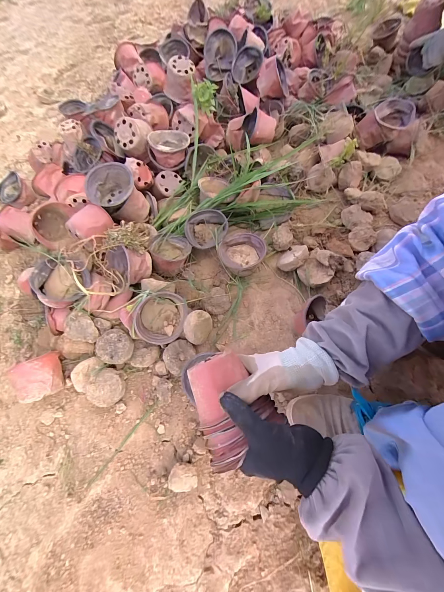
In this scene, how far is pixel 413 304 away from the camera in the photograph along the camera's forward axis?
0.871 feet

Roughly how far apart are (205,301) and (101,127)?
0.552 m

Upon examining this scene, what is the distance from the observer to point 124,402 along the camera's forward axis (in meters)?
0.498

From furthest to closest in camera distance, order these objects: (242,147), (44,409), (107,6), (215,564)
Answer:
(107,6) → (242,147) → (44,409) → (215,564)

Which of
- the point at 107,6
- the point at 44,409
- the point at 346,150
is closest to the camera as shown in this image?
the point at 44,409

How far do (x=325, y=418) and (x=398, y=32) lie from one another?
1.523 m

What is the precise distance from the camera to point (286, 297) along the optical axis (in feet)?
1.863

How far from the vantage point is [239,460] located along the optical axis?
0.873ft

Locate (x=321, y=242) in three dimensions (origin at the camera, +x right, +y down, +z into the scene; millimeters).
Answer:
(254, -136, 608)

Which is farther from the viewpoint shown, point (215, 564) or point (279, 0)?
point (279, 0)

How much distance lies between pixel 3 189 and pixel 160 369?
2.445ft

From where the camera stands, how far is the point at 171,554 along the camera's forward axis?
1.304ft

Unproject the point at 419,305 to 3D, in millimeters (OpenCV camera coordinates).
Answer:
(220, 10, 265)

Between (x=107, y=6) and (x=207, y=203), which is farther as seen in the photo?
(x=107, y=6)

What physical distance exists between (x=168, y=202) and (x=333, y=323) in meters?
0.516

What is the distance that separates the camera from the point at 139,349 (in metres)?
0.518

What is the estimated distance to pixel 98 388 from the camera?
1.524 feet

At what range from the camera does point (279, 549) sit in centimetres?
39.6

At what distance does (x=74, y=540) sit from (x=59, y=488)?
8.5 cm

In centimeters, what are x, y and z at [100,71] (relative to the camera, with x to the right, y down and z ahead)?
(-54.9, -101.6, 107.3)

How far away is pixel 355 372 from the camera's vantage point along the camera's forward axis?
0.286 metres

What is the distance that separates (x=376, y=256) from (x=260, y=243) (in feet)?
0.867

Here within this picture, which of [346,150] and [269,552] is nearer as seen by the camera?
[269,552]
